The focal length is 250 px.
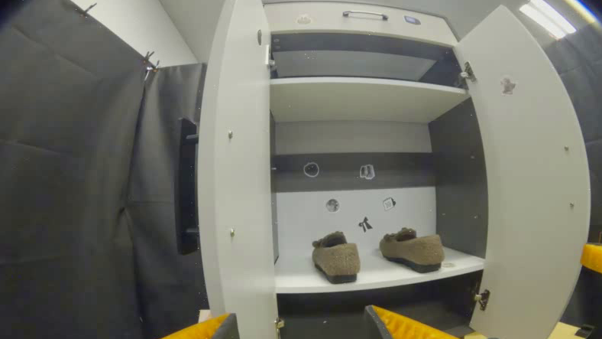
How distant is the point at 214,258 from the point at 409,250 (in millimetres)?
502

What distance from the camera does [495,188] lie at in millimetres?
448

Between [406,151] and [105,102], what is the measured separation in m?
1.375

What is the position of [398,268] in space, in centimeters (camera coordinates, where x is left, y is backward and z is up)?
(-23.8, -50.9, -26.5)

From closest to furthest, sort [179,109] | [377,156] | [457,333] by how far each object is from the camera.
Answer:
[457,333], [377,156], [179,109]

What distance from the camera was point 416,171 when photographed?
0.773 m

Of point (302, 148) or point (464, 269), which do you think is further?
point (302, 148)

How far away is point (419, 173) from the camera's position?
0.772 m

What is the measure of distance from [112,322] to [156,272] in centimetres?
39.9

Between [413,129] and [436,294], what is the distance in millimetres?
635

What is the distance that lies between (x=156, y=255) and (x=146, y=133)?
2.361 ft

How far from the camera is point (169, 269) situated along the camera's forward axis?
3.193 ft

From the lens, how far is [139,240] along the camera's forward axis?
38.10 inches

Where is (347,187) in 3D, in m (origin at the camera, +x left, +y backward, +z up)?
(-0.145, -0.752, -0.064)

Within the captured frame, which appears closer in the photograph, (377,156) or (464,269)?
(464,269)

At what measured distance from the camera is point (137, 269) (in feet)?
3.069

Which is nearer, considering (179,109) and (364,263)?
(364,263)

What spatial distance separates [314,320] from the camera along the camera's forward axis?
1.795 ft

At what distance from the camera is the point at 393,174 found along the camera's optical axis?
0.769m

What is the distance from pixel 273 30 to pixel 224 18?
0.383 m

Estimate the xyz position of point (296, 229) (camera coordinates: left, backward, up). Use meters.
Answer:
(0.012, -0.722, -0.205)

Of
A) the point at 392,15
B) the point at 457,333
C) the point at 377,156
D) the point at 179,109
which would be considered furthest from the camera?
the point at 179,109

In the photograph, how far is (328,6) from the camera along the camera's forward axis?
21.61 inches
